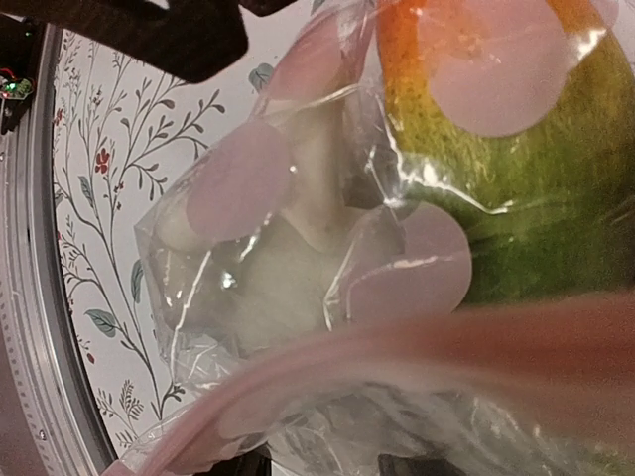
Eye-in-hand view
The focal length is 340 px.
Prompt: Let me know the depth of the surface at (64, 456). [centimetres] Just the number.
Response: 18.9

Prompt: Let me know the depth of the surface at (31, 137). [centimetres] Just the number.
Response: 21.5

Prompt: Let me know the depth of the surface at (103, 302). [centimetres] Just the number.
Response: 16.3

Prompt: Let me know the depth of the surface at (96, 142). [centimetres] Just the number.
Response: 17.3

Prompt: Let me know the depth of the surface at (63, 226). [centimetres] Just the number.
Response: 18.2

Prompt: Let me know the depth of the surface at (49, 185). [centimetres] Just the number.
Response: 20.2

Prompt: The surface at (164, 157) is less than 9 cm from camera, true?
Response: No.

